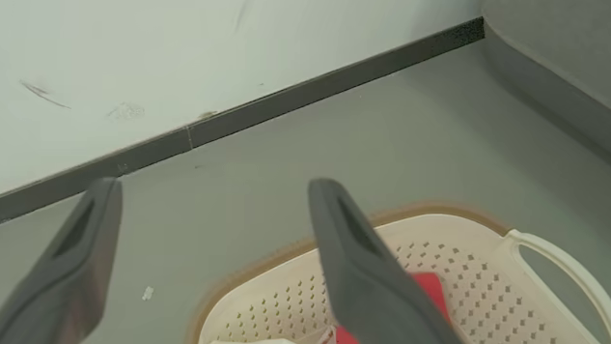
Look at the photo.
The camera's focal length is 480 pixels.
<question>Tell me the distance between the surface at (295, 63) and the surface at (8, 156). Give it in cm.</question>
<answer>about 39.8 cm</answer>
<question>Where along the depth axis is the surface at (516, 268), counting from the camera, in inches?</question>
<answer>about 16.5 in</answer>
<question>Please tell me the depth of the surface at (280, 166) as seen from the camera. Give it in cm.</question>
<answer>about 63.6 cm</answer>
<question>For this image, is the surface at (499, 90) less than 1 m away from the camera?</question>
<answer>yes</answer>
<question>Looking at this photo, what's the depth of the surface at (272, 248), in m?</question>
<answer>about 0.556 m</answer>
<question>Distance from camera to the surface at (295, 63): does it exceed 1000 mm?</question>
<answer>no</answer>
